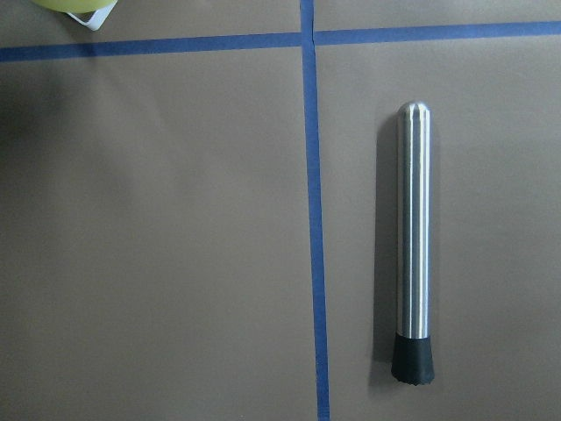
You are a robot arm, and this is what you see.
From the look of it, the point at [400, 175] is 11.9 in from the camera.
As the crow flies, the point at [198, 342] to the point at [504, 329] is 9.7 in.
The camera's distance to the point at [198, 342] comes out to 12.8 in.
